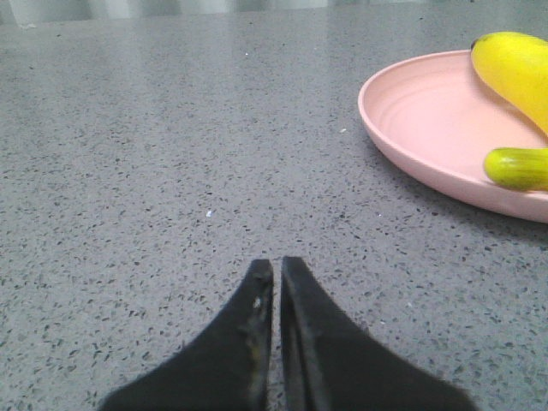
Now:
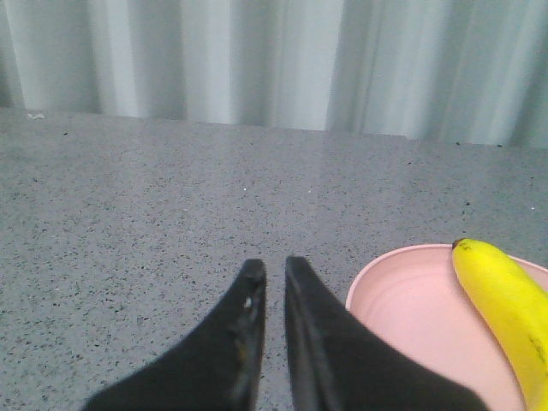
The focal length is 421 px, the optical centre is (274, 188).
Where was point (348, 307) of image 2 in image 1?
[359, 101]
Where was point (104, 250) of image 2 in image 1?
[106, 106]
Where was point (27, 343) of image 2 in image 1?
[35, 172]
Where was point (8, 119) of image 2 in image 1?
[1, 31]
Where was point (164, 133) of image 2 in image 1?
[159, 25]
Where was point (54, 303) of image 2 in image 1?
[59, 144]
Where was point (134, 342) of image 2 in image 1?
[142, 162]
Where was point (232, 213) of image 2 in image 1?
[234, 71]
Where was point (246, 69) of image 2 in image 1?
out of view
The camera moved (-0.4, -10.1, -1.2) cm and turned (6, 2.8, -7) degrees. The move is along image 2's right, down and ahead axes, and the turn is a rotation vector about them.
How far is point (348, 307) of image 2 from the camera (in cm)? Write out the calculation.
In image 1: (359, 101)
Lens distortion: small
With the camera's turn undone = (359, 101) rotated by (-6, -2.8, 7) degrees = (344, 156)
Parallax in y = 156 - 307 = -151 px
Pixels from centre = 156 - 188 = -32 px
Depth = (focal length · move down - pixels from centre · move ahead) / parallax = (421 · (-10.1) - (-32) · (-1.2)) / (-151) = (-4252.1 - 38.4) / (-151) = -4290.5 / (-151) = 28.4 cm
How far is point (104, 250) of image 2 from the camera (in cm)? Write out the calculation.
In image 1: (106, 106)
Lens distortion: small
With the camera's turn undone = (106, 106) rotated by (-6, -2.8, 7) degrees = (94, 129)
Parallax in y = 129 - 250 = -121 px
Pixels from centre = 129 - 188 = -59 px
Depth = (focal length · move down - pixels from centre · move ahead) / parallax = (421 · (-10.1) - (-59) · (-1.2)) / (-121) = (-4252.1 - 70.8) / (-121) = -4322.9 / (-121) = 35.7 cm
